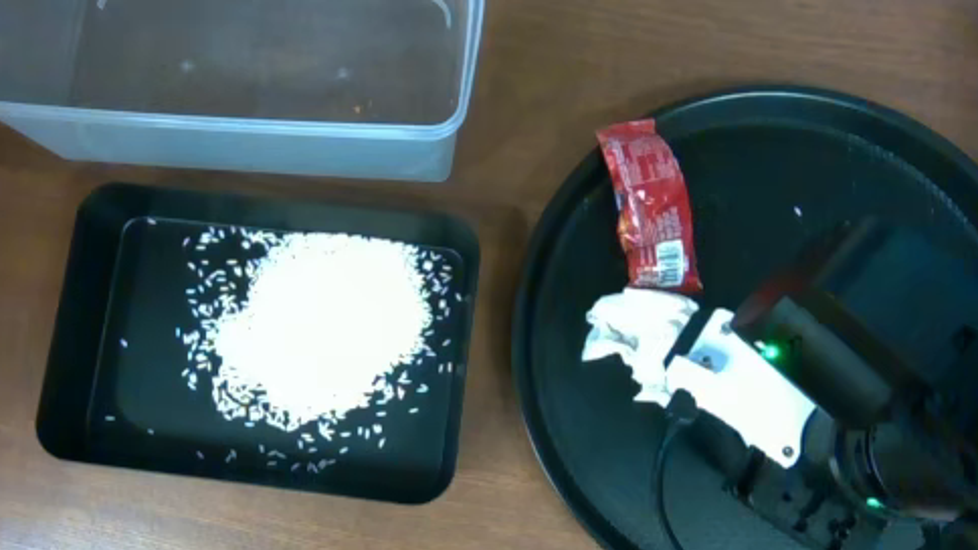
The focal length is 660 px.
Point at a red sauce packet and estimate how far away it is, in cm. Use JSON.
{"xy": [655, 225], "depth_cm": 43.2}
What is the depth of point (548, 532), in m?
0.435
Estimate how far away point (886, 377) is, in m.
0.222
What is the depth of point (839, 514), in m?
0.321
